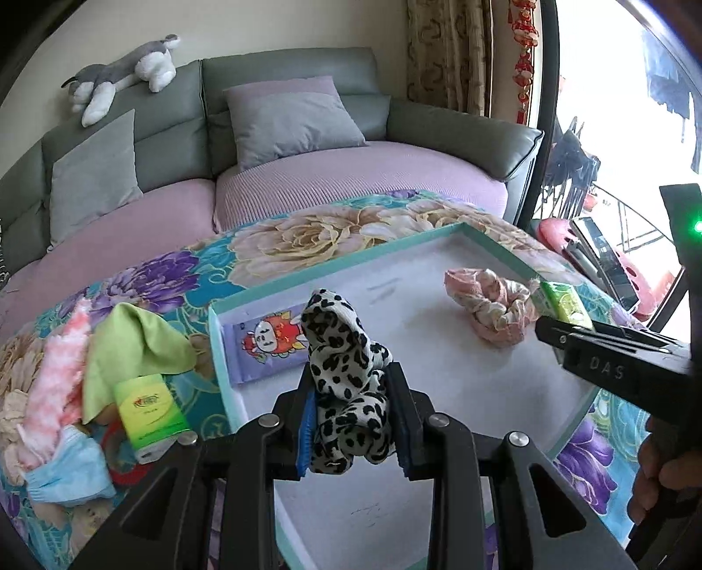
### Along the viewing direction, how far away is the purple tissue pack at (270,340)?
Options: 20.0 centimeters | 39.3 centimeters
20.0 centimeters

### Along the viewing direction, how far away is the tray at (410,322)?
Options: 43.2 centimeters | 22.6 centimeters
22.6 centimeters

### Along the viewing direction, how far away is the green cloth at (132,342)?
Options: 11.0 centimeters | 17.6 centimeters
17.6 centimeters

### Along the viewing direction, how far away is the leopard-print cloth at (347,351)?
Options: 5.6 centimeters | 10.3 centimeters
10.3 centimeters

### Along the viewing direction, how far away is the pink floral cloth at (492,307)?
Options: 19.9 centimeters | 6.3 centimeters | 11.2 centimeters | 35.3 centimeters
19.9 centimeters

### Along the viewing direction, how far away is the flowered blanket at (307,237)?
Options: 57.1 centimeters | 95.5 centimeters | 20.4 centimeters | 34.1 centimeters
34.1 centimeters

